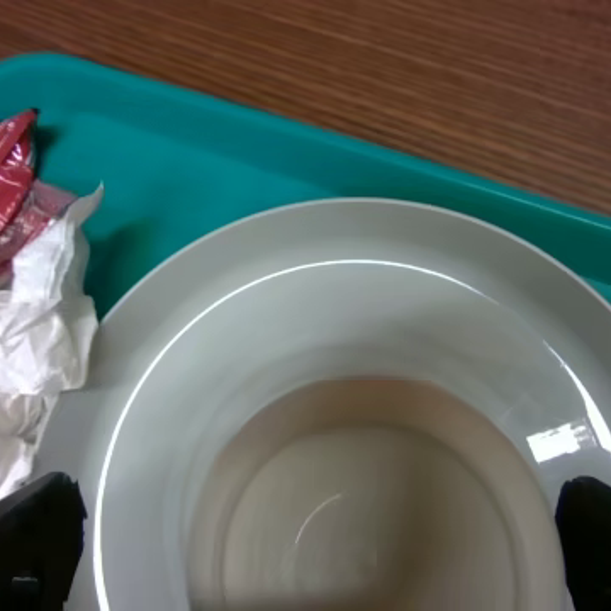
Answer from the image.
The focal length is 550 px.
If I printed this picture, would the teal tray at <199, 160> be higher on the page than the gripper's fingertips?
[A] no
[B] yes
B
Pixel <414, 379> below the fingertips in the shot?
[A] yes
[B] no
B
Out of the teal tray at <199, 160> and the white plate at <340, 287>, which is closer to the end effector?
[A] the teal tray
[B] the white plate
B
